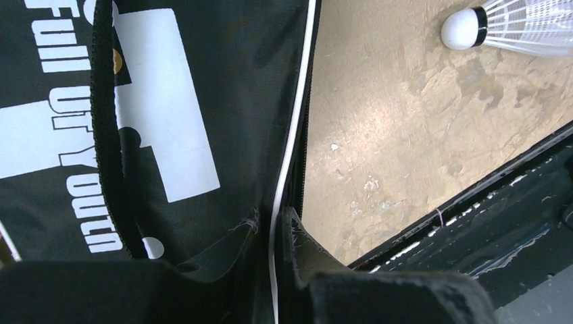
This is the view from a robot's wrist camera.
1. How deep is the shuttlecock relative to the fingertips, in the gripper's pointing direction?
~11 cm.
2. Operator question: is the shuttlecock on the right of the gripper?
Yes.
